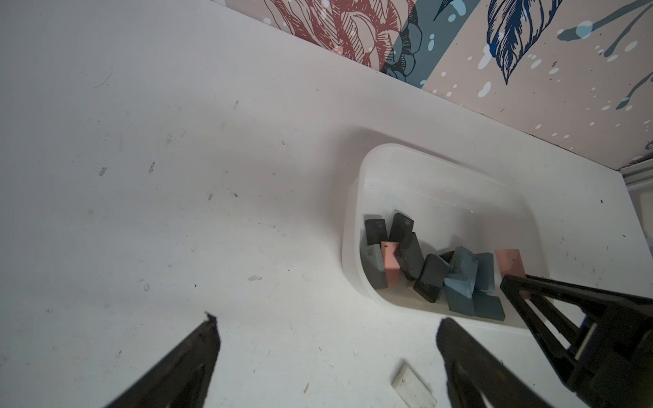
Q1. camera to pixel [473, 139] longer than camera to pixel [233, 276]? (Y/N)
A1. Y

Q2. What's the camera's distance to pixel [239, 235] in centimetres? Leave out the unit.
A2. 24.1

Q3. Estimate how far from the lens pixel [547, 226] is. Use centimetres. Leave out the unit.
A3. 39.1

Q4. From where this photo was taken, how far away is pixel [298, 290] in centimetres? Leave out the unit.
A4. 24.1

